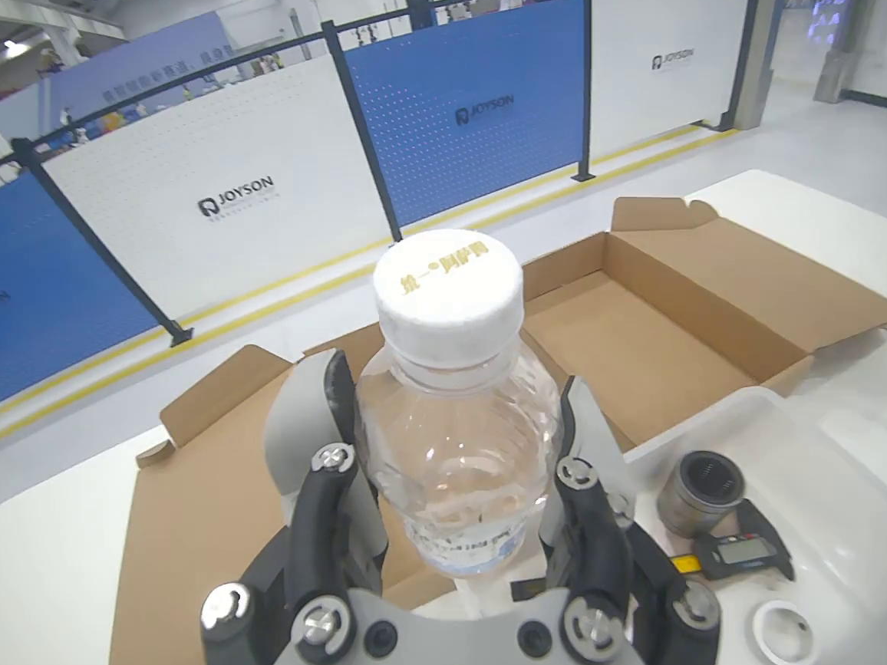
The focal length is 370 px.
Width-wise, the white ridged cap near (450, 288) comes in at 3.3 cm.
